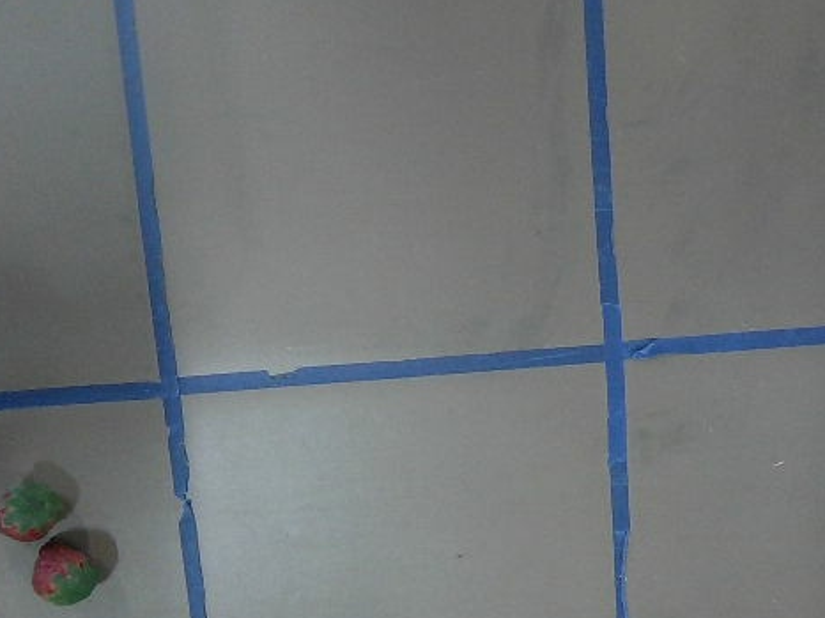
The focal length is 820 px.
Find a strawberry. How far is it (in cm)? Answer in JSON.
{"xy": [29, 509], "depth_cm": 43.6}
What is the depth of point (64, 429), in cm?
45.5
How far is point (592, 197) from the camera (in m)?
0.440
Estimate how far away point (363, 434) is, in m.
0.457
